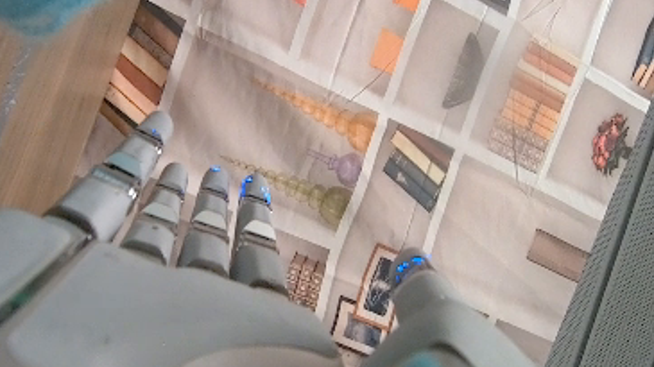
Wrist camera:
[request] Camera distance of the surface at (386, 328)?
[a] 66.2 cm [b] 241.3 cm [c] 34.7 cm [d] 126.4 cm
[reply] a
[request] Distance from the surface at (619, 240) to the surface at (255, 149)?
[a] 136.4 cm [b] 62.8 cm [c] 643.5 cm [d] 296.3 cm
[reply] a
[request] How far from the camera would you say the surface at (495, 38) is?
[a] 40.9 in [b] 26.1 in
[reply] b
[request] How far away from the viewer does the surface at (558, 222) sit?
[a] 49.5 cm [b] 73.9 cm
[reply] b
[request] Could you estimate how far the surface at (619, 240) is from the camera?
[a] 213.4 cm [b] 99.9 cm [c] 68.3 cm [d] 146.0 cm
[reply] d
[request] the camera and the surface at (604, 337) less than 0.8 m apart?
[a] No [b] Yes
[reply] a
